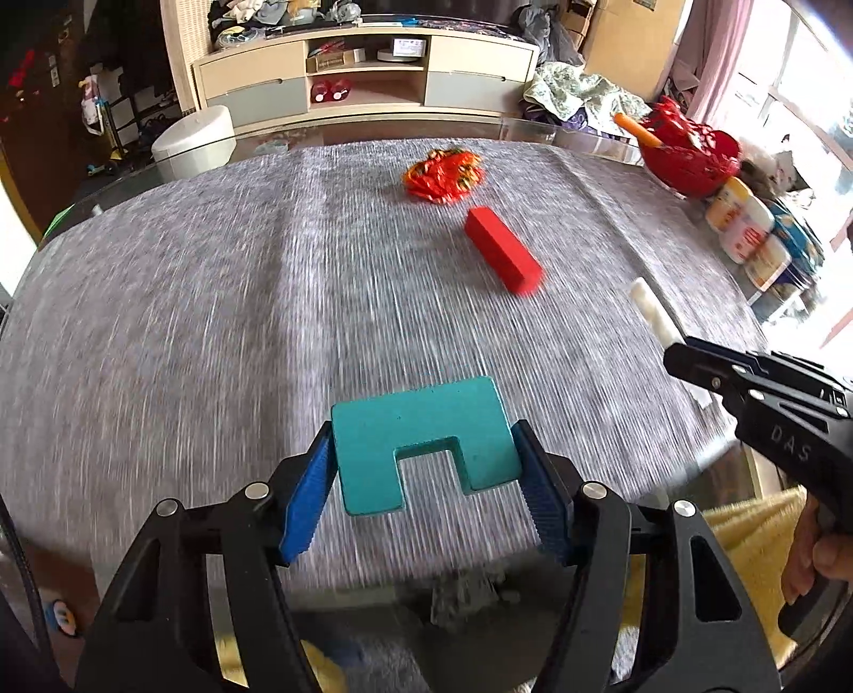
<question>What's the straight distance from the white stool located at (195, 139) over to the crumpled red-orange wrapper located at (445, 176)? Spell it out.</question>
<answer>One hundred three centimetres.</answer>
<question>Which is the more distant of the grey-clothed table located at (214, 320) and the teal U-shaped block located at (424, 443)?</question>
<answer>The grey-clothed table.</answer>
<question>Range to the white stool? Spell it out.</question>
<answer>Seventy-one centimetres.</answer>
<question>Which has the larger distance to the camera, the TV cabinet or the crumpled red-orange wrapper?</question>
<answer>The TV cabinet.</answer>
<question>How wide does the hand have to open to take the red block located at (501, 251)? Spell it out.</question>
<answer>Three centimetres.</answer>
